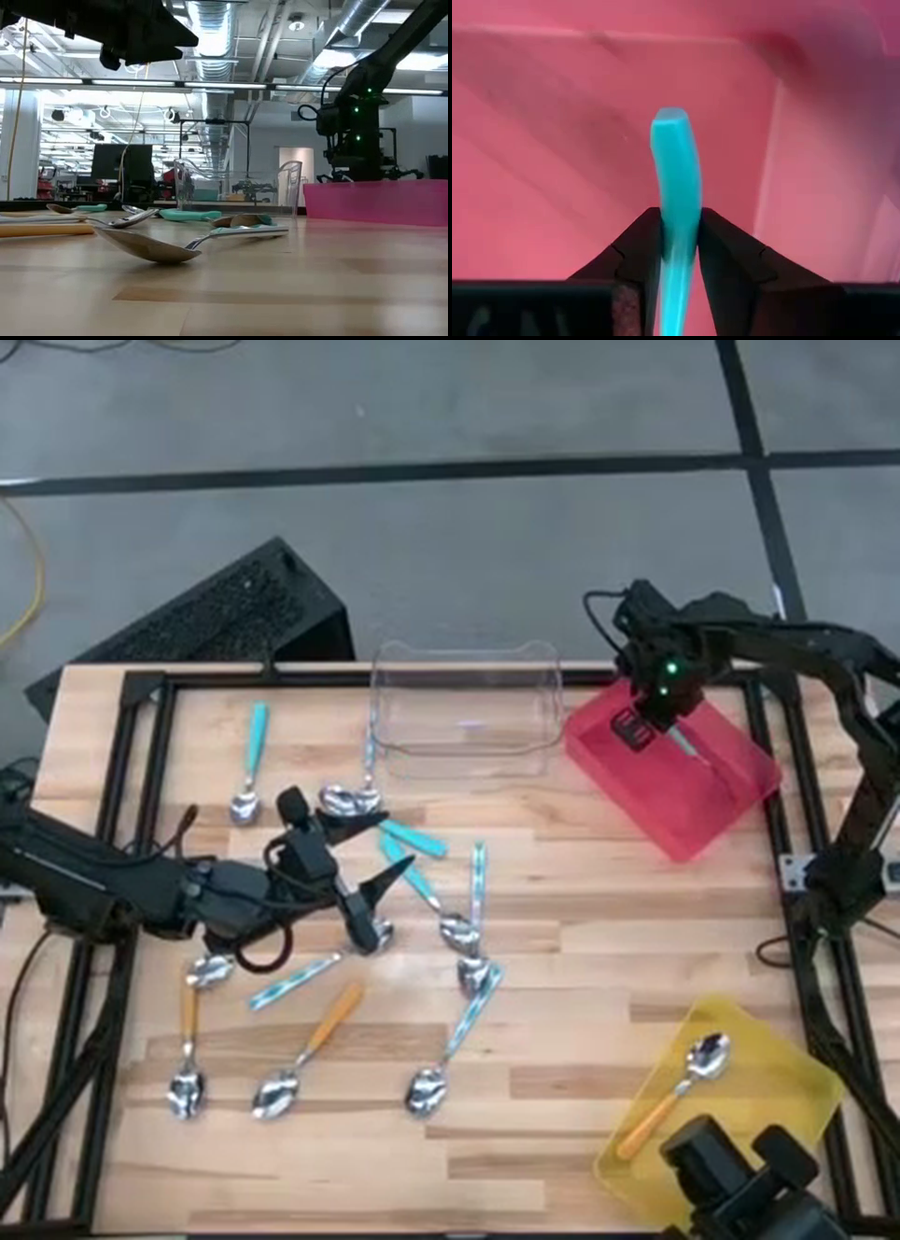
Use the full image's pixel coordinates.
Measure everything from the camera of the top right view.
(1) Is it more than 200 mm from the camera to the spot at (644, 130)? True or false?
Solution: false
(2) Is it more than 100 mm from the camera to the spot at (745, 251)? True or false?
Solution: false
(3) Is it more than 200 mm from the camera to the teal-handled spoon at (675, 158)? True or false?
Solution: false
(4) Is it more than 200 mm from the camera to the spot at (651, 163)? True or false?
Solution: false
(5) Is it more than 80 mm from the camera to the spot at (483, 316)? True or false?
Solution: false
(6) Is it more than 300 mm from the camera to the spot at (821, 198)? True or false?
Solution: false
